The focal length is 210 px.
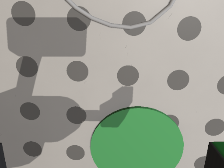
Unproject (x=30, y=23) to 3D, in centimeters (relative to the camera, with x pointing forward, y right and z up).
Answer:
(18.8, -7.2, 5.3)

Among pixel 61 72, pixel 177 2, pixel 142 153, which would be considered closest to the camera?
pixel 177 2

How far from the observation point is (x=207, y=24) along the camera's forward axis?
185 mm

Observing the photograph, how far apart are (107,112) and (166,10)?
111 millimetres

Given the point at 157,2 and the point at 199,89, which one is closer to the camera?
the point at 157,2

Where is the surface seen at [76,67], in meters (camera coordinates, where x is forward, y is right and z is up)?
(0.202, -0.034, 0.016)

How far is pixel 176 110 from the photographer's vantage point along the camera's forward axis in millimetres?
216

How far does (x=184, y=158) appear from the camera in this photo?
239mm

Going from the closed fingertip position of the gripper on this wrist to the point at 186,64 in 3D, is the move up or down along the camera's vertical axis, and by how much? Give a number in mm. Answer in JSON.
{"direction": "up", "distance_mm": 50}

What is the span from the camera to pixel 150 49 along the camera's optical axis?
0.194 m

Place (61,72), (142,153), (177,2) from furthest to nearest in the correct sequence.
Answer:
1. (142,153)
2. (61,72)
3. (177,2)

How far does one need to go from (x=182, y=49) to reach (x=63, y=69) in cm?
11.2

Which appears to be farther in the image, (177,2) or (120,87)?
(120,87)

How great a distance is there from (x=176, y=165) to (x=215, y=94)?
0.296 ft

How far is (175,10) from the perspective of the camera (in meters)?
0.181

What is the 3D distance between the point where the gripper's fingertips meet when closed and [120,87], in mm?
123

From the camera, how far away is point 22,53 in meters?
0.199

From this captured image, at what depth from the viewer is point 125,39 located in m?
0.191

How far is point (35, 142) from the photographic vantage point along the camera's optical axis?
9.29 inches

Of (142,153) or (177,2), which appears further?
(142,153)

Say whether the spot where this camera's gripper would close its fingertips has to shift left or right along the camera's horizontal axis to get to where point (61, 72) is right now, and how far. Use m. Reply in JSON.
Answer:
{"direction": "left", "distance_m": 0.046}

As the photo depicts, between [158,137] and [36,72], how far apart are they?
0.140 m

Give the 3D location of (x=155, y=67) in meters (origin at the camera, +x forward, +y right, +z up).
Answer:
(0.200, 0.041, 0.016)

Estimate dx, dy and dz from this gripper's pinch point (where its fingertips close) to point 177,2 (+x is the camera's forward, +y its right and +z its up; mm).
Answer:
(89, 57, 100)

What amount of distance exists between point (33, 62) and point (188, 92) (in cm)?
15.2

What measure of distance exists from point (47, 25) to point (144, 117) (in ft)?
0.416

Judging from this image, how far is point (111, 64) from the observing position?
0.200 metres
